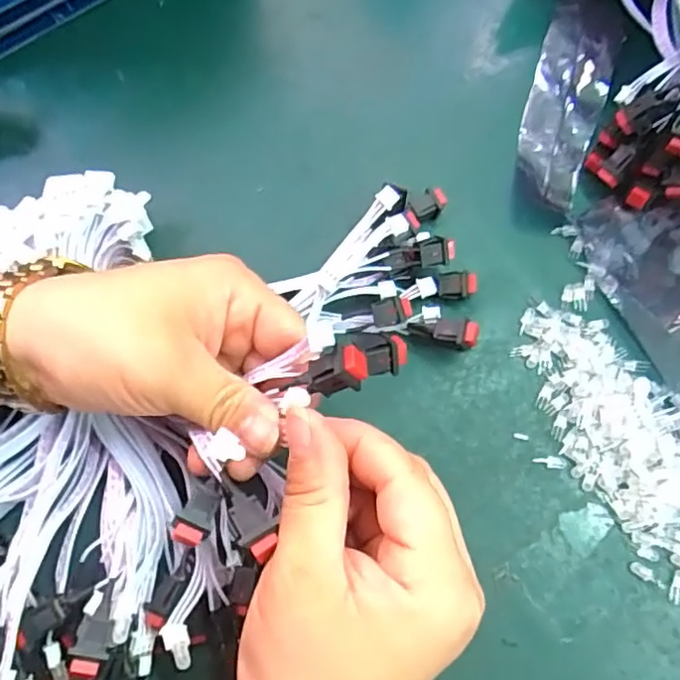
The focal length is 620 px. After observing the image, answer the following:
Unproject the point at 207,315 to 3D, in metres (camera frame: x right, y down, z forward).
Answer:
(-0.048, -0.009, 0.227)

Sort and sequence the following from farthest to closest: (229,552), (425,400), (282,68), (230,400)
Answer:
(282,68)
(425,400)
(229,552)
(230,400)

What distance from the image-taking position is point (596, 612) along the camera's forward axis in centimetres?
28.0

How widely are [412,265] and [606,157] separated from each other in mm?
123

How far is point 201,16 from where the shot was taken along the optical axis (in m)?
0.368

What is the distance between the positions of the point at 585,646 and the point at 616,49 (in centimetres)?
32.7

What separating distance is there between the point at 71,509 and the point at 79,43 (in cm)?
26.7

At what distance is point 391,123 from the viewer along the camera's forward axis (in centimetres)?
34.7

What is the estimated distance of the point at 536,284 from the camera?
0.323 metres

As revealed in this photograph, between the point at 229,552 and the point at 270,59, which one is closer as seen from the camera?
the point at 229,552

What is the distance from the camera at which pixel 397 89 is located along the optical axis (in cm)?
35.1

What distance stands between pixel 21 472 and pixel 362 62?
281 mm

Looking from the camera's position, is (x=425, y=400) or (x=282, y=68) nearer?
(x=425, y=400)

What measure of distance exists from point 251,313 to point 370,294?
0.289ft

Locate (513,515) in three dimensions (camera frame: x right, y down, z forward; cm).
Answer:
(8.3, 8.4, 29.2)

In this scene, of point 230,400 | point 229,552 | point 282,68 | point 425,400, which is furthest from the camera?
point 282,68

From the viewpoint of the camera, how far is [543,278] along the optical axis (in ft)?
1.064

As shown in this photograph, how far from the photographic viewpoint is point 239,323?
0.764 ft

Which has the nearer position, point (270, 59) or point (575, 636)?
point (575, 636)

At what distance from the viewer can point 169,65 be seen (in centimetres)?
35.9

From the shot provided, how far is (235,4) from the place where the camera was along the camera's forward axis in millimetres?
369

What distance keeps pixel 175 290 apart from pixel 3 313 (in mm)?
63

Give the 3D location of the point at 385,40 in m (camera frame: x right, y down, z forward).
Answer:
(0.027, -0.175, 0.358)
